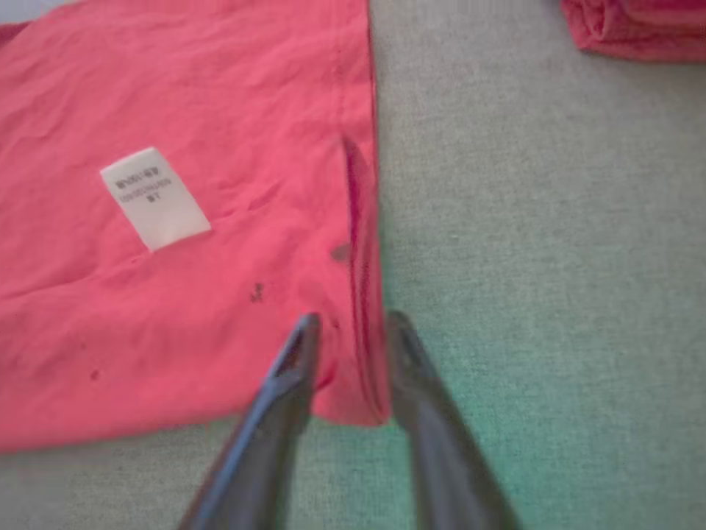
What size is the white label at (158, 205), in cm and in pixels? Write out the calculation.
True size ≈ 3.2 cm
Edges: (127, 158), (180, 238)
Size in the image = √((180 - 127)² + (238 - 158)²) = 96 px
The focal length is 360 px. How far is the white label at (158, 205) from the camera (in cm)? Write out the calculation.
Depth = focal length · true size / size in the image = 360 · 3.2 / 96 = 12.0 cm
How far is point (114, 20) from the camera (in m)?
0.191
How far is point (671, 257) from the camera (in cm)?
12.0
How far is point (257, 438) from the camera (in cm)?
6.7
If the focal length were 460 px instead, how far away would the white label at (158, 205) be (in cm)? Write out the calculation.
Depth = focal length · true size / size in the image = 460 · 3.2 / 96 = 15.3 cm
